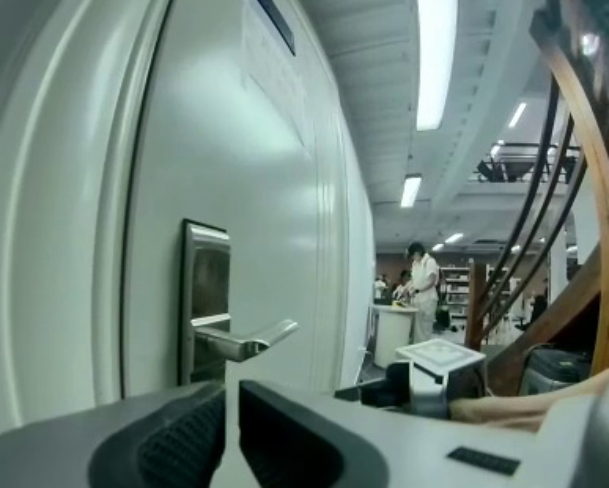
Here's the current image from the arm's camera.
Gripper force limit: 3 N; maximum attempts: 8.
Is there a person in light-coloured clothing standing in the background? Yes, a person in light clothing is standing in the background.
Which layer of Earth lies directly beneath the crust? The mantle
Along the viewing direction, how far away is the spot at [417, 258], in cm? 309.6
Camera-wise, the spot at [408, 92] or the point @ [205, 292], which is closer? point @ [205, 292]
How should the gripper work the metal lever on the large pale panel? Press down gently near its free end
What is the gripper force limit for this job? 3 N
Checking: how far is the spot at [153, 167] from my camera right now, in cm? 17.9
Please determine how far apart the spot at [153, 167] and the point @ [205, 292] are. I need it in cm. 13.3
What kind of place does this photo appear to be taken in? A large indoor workspace or lab
